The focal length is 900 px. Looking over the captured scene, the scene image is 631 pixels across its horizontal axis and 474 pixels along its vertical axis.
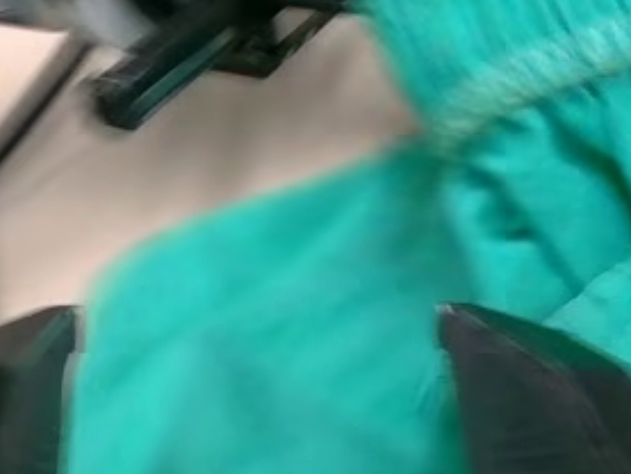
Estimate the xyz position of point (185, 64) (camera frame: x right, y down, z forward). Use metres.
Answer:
(-0.028, -0.036, 0.188)

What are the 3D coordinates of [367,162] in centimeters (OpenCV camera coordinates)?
(1.3, -1.9, 23.2)

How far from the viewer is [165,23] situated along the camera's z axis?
0.198 metres

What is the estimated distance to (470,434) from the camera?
0.322ft

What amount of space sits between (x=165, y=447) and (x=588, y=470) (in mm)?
124

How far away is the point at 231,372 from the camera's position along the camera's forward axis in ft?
0.621

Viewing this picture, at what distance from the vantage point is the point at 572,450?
0.235 feet

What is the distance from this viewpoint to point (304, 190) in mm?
229

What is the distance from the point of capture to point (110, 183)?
0.294m

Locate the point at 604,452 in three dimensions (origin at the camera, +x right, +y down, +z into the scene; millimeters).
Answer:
(21, 16, 69)

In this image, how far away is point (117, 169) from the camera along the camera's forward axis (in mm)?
299

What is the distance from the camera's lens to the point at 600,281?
0.116 meters

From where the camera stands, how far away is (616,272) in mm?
118

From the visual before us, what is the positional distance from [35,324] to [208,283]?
0.128 meters
